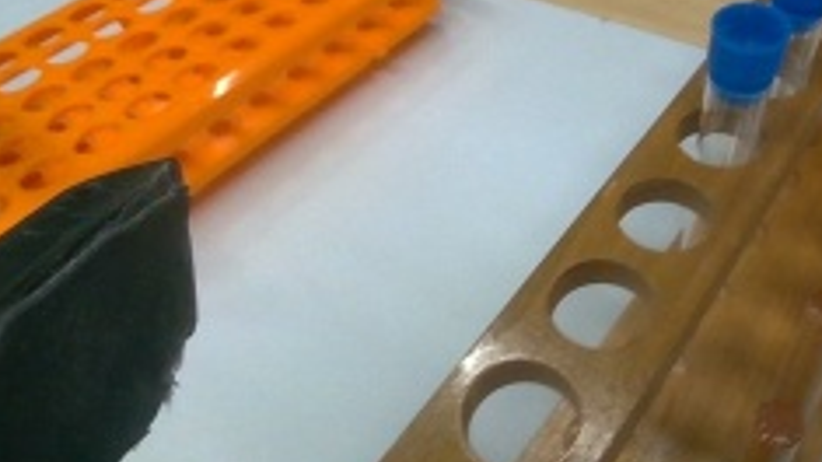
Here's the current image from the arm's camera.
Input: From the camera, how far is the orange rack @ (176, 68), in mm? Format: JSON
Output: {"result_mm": 313}
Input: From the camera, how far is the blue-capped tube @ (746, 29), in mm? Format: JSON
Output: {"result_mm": 165}
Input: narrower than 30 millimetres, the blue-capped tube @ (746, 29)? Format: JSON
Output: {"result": true}
